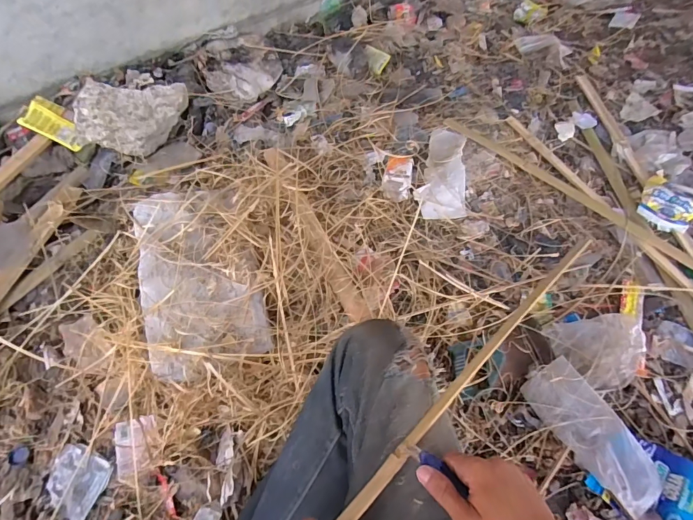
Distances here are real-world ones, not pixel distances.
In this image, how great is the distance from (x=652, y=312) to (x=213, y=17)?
48.44 inches

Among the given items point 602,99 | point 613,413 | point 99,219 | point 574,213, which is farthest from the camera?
point 602,99

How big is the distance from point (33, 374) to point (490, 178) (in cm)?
100.4

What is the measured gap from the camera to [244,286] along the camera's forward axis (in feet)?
2.250

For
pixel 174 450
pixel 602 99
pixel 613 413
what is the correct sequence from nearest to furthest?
1. pixel 174 450
2. pixel 613 413
3. pixel 602 99

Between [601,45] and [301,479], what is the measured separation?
1408 millimetres

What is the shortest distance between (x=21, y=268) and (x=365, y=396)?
0.699 meters

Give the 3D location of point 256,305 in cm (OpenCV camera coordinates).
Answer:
(-15.7, 8.0, 68.2)

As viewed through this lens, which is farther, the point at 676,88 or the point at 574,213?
the point at 676,88

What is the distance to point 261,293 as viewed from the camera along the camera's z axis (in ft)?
2.255

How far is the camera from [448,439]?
18.75 inches

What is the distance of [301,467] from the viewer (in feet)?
1.716

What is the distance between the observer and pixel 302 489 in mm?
511

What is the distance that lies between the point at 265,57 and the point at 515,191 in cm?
75.5

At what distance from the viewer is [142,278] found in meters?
0.683

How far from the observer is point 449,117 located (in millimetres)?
1031

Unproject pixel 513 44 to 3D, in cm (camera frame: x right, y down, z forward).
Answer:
(51.0, -65.9, 119.5)

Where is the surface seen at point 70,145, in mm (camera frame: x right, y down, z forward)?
(-617, -255, 872)

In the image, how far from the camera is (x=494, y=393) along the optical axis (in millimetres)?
742

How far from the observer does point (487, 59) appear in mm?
1176

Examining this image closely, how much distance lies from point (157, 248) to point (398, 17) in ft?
3.358

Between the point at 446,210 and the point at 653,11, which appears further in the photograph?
the point at 653,11

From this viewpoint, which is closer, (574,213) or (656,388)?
(656,388)
